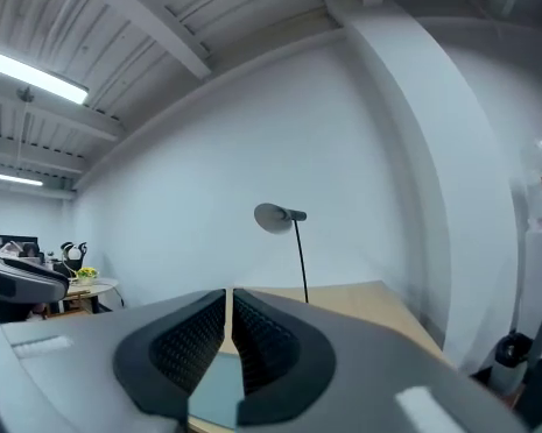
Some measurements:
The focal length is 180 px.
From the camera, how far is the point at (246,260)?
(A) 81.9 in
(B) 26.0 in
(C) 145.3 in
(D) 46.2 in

D

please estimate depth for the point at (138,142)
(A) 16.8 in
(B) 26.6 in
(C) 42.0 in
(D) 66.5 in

D

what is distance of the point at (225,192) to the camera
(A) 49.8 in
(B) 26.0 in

A

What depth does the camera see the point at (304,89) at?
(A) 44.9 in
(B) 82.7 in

A

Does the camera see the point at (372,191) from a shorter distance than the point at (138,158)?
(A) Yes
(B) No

A

